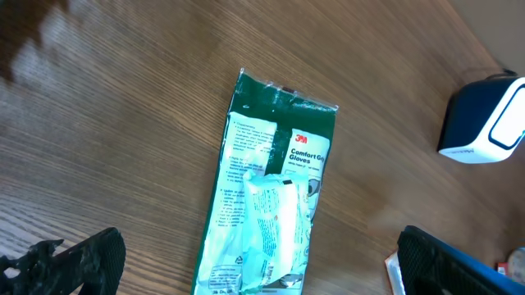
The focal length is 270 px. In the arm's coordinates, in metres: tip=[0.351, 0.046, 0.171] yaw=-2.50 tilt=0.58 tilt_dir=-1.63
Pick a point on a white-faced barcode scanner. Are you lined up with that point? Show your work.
White-faced barcode scanner: pixel (484, 125)
Going straight down, the gripper lands at: (187, 177)
Error right in the picture ≈ 0.378 m
Error up in the picture ≈ 0.062 m
Picture right, in the arm's axes = (cos(yaw), sin(yaw)) = (cos(-2.50), sin(-2.50)) = (-0.801, -0.598)
Picture up, in the arm's axes = (-sin(yaw), cos(yaw)) = (0.598, -0.801)
Move = error right × picture right + error up × picture up = 0.378 × (-0.801, -0.598) + 0.062 × (0.598, -0.801) = (-0.266, -0.276) m
Goal = tip + move = (0.351, 0.046) + (-0.266, -0.276) = (0.085, -0.230) m
Length of the move = √((-0.266)² + (-0.276)²) = 0.383 m
Lined up (within 0.02 m)? 0.383 ≥ 0.02, so no
